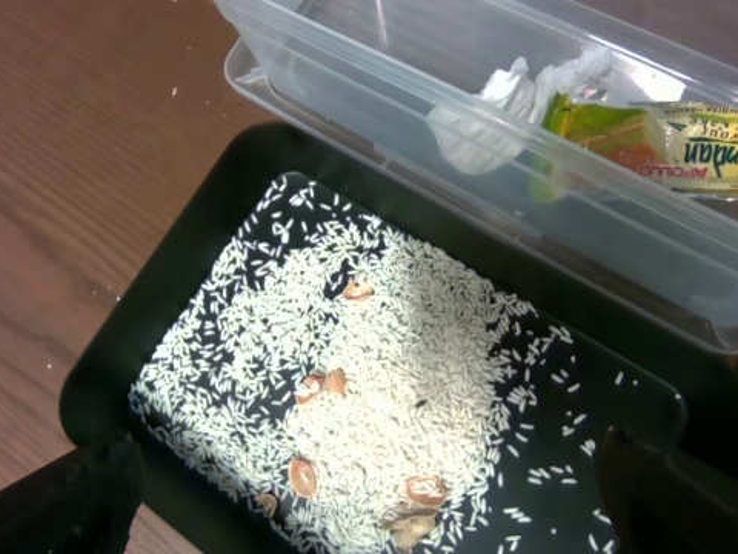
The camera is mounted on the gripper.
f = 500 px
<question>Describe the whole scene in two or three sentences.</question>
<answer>A black tray on a brown wood-grain surface holds many scattered white, rice-like grains with a few brownish pieces among them. Beside it is a clear plastic container holding crumpled white material and a green and yellow wrapper. Dark gripper parts show at the lower corners of the view.</answer>
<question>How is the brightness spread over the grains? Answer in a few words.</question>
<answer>Uneven, with a bright patch near the middle</answer>
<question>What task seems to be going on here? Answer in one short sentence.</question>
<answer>Small brownish pieces seem to be getting picked out of white grains.</answer>
<question>From the viewpoint of this shot, is the black tray @ [105, 367] under 10 centimetres away? Reply YES or NO.</question>
<answer>NO</answer>
